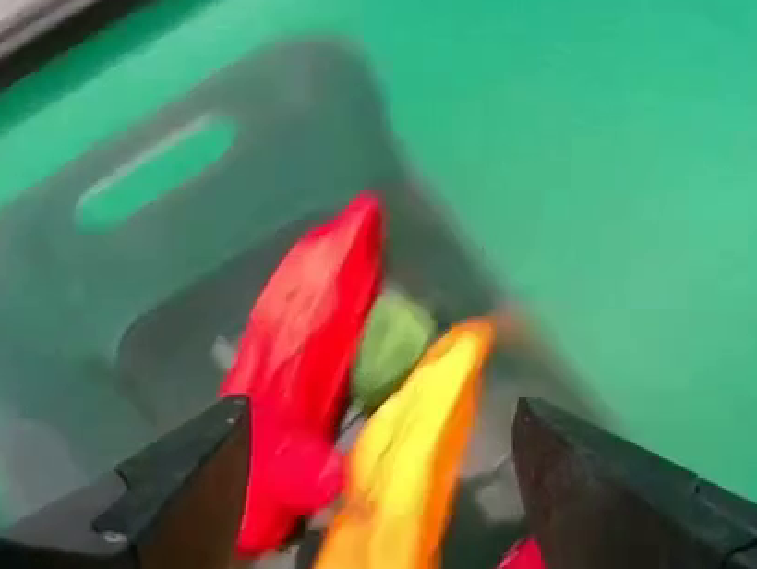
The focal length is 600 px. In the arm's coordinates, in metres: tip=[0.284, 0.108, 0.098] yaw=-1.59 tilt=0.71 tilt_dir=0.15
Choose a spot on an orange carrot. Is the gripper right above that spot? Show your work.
Orange carrot: pixel (396, 483)
Spot straight below the gripper: (376, 458)
Gap right in the image ≈ 0.004 m
Gap up in the image ≈ -0.006 m
Image right, in the arm's axes = (cos(yaw), sin(yaw)) = (cos(-1.59), sin(-1.59)) = (-0.019, -1.000)
Image up, in the arm's axes = (-sin(yaw), cos(yaw)) = (1.000, -0.019)
Move = gap right * image right + gap up * image up = 0.004 * (-0.019, -1.000) + (-0.006) * (1.000, -0.019) = (-0.006, -0.004) m
Target = tip + move = (0.284, 0.108) + (-0.006, -0.004) = (0.278, 0.104) m
Distance to move = sqrt((-0.006)^2 + (-0.004)^2) = 0.007 m
Lined up (within 0.02 m)? 0.007 < 0.02, so yes
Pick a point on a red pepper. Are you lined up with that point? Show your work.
Red pepper: pixel (305, 353)
Spot straight below the gripper: (376, 458)
Gap right in the image ≈ -0.022 m
Gap up in the image ≈ 0.035 m
Image right, in the arm's axes = (cos(yaw), sin(yaw)) = (cos(-1.59), sin(-1.59)) = (-0.019, -1.000)
Image up, in the arm's axes = (-sin(yaw), cos(yaw)) = (1.000, -0.019)
Move = gap right * image right + gap up * image up = -0.022 * (-0.019, -1.000) + 0.035 * (1.000, -0.019) = (0.035, 0.021) m
Target = tip + move = (0.284, 0.108) + (0.035, 0.021) = (0.319, 0.129) m
Distance to move = sqrt(0.035^2 + 0.021^2) = 0.041 m
Lined up (within 0.02 m)? 0.041 >= 0.02, so no
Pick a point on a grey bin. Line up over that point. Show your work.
Grey bin: pixel (47, 261)
Spot straight below the gripper: (376, 458)
Gap right in the image ≈ -0.141 m
Gap up in the image ≈ 0.094 m
Image right, in the arm's axes = (cos(yaw), sin(yaw)) = (cos(-1.59), sin(-1.59)) = (-0.019, -1.000)
Image up, in the arm's axes = (-sin(yaw), cos(yaw)) = (1.000, -0.019)
Move = gap right * image right + gap up * image up = -0.141 * (-0.019, -1.000) + 0.094 * (1.000, -0.019) = (0.097, 0.139) m
Target = tip + move = (0.284, 0.108) + (0.097, 0.139) = (0.381, 0.247) m
Distance to move = sqrt(0.097^2 + 0.139^2) = 0.169 m
Lined up to begin with (within 0.02 m)? 0.169 >= 0.02, so no
